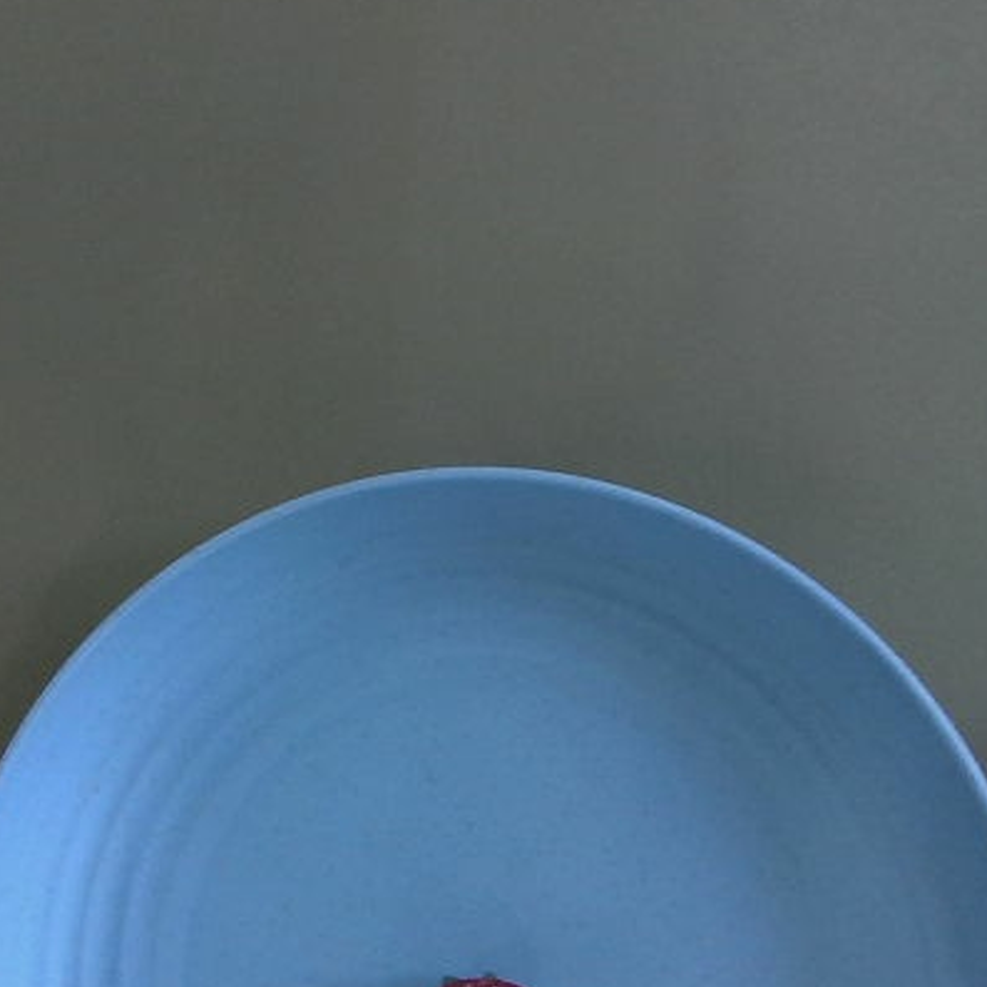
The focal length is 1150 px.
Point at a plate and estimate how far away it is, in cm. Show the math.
Pixel: (520, 724)
Endpoints: (497, 471), (497, 973)
Apparent size = 973 − 471 = 502 px
Actual size ≈ 11.2 cm
Depth = focal length × actual size / apparent size = 1150 × 11.2 / 502 = 25.7 cm
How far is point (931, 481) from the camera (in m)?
0.263
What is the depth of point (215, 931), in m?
0.263
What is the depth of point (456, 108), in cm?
28.8
